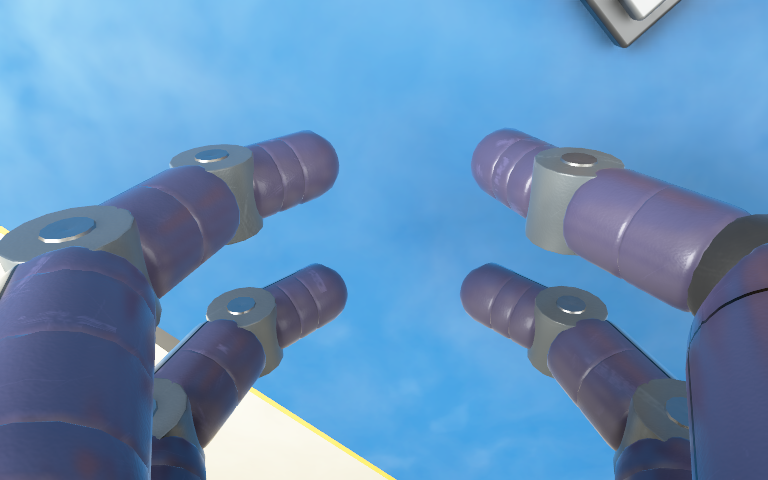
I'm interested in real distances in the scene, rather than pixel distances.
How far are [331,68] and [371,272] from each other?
0.310 ft

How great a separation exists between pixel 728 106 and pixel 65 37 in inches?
10.16

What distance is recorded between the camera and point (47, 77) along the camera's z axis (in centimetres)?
19.8

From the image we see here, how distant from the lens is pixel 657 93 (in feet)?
0.644

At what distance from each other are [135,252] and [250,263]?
0.152 metres

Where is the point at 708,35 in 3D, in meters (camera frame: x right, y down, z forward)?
(0.120, -0.076, 0.186)

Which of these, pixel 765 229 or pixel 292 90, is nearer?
pixel 765 229

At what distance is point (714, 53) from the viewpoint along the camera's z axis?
18.9 centimetres

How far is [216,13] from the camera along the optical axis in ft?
0.608

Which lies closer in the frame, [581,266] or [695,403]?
[695,403]

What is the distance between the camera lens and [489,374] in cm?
27.0

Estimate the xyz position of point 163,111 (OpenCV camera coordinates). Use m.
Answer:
(-0.089, -0.052, 0.204)

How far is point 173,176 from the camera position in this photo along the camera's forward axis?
107mm

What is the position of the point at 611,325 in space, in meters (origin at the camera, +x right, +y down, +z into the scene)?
(0.060, 0.022, 0.131)

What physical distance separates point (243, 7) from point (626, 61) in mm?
145

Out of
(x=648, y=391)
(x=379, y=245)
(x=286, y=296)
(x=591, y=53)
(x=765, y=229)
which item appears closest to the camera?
(x=765, y=229)

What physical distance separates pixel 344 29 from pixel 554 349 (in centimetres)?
13.4

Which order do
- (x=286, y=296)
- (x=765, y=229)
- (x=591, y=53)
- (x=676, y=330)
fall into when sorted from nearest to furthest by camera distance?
(x=765, y=229) → (x=286, y=296) → (x=591, y=53) → (x=676, y=330)

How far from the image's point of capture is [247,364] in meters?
0.130

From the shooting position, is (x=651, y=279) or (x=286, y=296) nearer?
(x=651, y=279)

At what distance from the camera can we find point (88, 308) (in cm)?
6.7

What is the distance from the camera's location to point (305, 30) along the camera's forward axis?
18.8cm

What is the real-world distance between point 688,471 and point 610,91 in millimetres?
149
